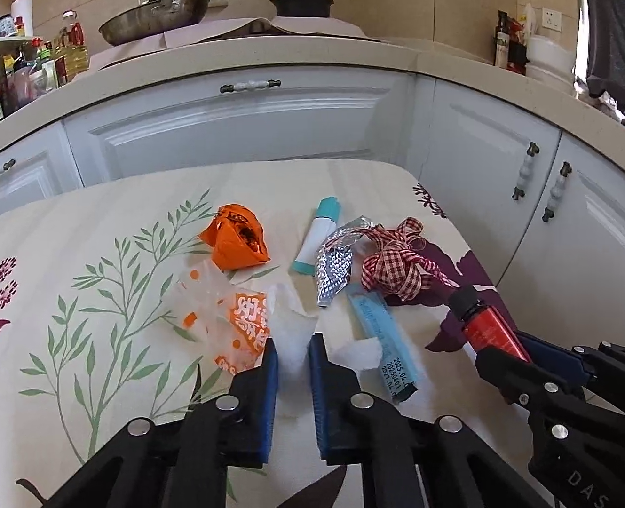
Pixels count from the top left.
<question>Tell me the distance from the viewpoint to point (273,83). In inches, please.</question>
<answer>19.2 in</answer>
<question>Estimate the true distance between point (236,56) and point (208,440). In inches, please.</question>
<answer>22.5 in</answer>
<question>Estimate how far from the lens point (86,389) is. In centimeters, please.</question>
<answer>11.6 cm</answer>
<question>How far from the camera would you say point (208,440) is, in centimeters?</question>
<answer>5.6 cm</answer>
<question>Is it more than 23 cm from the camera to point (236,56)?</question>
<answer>Yes</answer>
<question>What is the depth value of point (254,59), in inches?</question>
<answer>17.6 in</answer>
